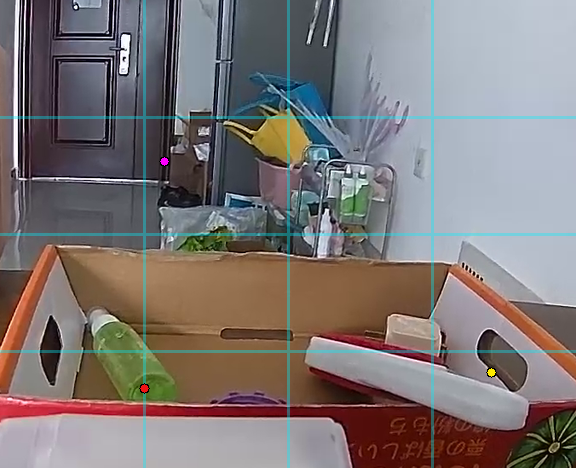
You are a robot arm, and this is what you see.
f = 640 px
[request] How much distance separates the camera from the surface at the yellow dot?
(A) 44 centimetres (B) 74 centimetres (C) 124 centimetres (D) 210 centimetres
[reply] (A)
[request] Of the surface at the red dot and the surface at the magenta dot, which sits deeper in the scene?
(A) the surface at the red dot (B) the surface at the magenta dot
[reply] (B)
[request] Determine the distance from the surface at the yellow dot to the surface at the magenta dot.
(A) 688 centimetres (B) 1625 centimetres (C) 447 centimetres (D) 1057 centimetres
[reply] (C)
